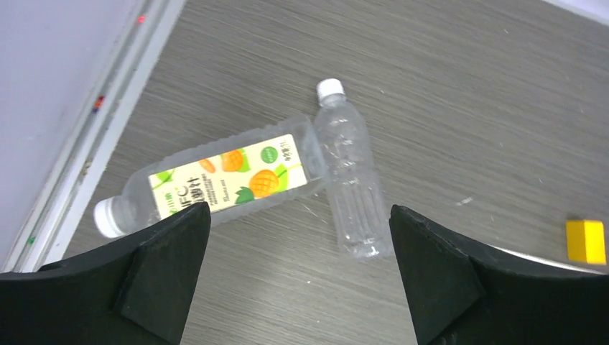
Input: Suppose I mirror this picture across its horizontal axis. Would the yellow block located at 584,230 then appear on the left or right?
A. right
B. left
Output: A
Input: Would taping a card over the left half of the image leave the yellow block located at 584,230 mostly uncovered?
A. yes
B. no
Output: A
Input: Swiping the yellow-orange label located at 235,177 toward the gripper: right or left, from the camera's view?
A. right
B. left
Output: A
Input: If a horizontal line swept up the image from its bottom edge, which would it touch first, the yellow-orange label located at 235,177 or the yellow block located at 584,230?
A. the yellow-orange label
B. the yellow block
Output: B
